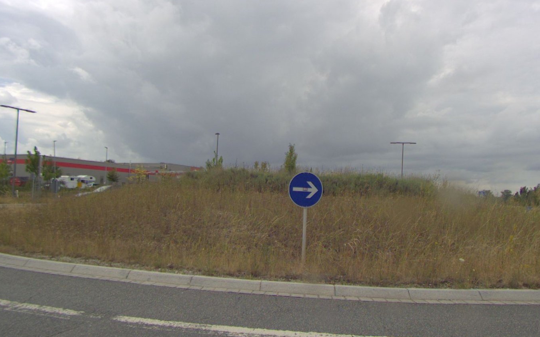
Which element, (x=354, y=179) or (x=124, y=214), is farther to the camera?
(x=354, y=179)

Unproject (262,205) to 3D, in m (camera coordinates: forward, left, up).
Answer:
(10.88, 0.22, -0.99)

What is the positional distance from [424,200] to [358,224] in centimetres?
384

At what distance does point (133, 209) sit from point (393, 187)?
866cm

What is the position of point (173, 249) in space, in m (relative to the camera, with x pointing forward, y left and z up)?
(7.97, 1.98, -1.58)

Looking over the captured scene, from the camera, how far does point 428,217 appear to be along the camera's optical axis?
9.70 m

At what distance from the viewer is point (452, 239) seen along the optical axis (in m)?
8.15

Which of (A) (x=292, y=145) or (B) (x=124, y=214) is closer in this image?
(B) (x=124, y=214)

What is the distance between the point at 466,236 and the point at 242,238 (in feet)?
16.3

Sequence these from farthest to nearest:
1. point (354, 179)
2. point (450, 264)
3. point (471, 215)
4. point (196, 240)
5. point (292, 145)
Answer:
point (292, 145), point (354, 179), point (471, 215), point (196, 240), point (450, 264)

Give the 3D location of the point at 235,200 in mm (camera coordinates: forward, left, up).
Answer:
(11417, 1023, -881)

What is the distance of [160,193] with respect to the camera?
11.9 metres

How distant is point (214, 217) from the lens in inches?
385

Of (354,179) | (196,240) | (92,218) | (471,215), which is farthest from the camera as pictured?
(354,179)

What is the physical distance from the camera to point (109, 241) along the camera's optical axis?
8591mm

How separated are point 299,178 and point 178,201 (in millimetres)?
5727

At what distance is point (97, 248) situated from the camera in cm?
706

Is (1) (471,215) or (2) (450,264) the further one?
(1) (471,215)

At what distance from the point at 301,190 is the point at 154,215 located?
476cm

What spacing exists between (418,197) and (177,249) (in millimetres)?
8409

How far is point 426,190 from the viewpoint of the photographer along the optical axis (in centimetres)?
1339

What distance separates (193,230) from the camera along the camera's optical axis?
899 centimetres

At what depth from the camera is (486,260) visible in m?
7.33
